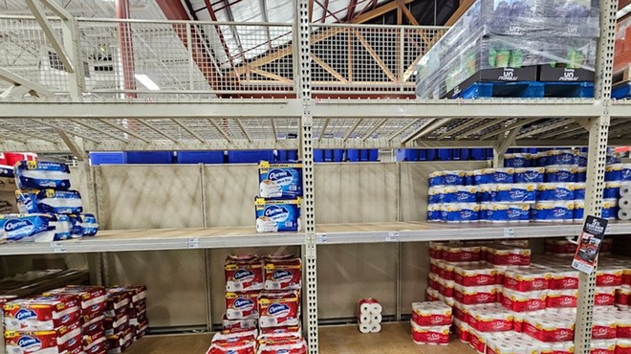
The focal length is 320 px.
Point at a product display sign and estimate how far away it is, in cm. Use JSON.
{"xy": [589, 244], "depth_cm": 237.3}
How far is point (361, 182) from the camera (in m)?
3.437
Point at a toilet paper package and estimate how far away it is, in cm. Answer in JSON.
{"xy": [49, 202], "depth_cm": 248.3}
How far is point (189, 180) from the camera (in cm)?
329.8
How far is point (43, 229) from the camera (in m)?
2.307
